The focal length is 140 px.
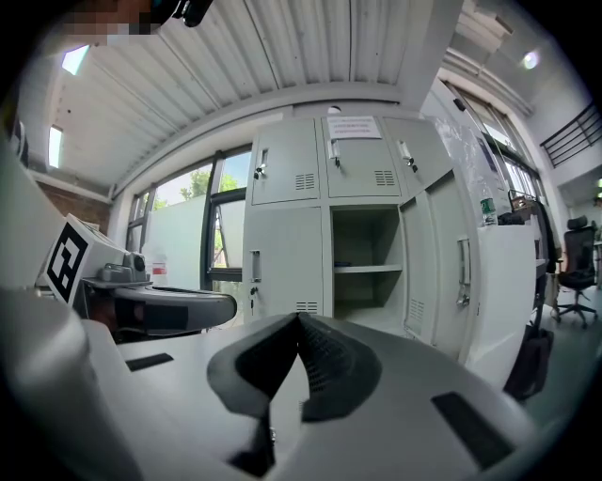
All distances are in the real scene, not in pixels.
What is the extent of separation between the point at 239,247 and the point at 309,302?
1.179m

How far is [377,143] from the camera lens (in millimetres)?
461

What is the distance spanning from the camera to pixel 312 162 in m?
0.497

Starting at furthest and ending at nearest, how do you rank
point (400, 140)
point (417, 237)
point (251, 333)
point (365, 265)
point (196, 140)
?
point (196, 140) > point (365, 265) > point (400, 140) > point (417, 237) > point (251, 333)

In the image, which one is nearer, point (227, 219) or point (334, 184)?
point (334, 184)

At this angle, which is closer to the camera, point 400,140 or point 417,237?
point 417,237

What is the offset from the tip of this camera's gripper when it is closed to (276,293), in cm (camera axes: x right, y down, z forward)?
(-7.3, 11.4, 33.8)

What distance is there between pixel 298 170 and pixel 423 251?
490 mm

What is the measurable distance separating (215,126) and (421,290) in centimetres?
213.5

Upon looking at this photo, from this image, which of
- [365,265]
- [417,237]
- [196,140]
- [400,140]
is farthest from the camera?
[196,140]

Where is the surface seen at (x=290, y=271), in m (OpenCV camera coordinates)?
(-0.033, 0.095, 0.450)

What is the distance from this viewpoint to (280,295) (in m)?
0.443

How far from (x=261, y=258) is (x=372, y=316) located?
0.505m

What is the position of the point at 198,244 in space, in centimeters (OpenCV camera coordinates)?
(-114.5, 2.4, 140.5)

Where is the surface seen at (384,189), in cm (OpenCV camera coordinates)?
(29.2, -18.6, 43.7)

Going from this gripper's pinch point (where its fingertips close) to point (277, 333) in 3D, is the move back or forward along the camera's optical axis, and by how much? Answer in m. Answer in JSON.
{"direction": "back", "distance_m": 0.025}

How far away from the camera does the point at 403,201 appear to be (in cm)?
41.9

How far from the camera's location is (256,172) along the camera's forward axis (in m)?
0.509

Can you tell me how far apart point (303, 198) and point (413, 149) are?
51.1 centimetres

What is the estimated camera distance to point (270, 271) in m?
0.456

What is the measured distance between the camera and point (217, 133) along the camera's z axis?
3.973ft

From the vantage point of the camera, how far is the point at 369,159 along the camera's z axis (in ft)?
1.507

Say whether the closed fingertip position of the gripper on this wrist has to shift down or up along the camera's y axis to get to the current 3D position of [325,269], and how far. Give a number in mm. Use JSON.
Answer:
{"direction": "down", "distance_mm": 31}

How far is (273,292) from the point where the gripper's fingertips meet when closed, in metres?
0.367

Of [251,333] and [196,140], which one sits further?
[196,140]

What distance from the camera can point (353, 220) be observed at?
25.54 inches

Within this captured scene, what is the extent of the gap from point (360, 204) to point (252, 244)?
39.3cm
